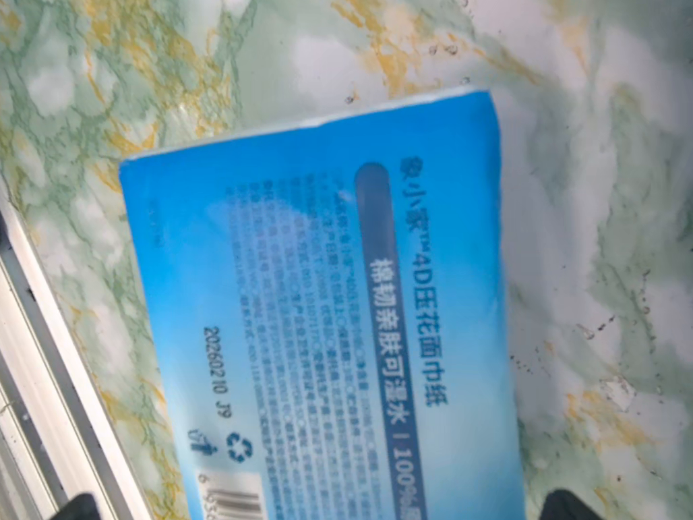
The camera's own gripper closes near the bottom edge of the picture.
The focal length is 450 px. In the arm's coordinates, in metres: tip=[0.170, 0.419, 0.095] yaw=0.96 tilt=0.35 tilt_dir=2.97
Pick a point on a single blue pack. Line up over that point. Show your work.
Single blue pack: pixel (323, 357)
Spot straight below the gripper: (327, 448)
Error right in the picture ≈ -0.001 m
Error up in the picture ≈ 0.025 m
Picture right, in the arm's axes = (cos(yaw), sin(yaw)) = (cos(0.96), sin(0.96)) = (0.574, 0.819)
Picture up, in the arm's axes = (-sin(yaw), cos(yaw)) = (-0.819, 0.574)
Move = error right × picture right + error up × picture up = -0.001 × (0.574, 0.819) + 0.025 × (-0.819, 0.574) = (-0.021, 0.014) m
Target = tip + move = (0.170, 0.419) + (-0.021, 0.014) = (0.149, 0.433) m
Distance to move = √((-0.021)² + 0.014²) = 0.025 m
Lined up before moving (within 0.02 m)? 0.025 ≥ 0.02, so no
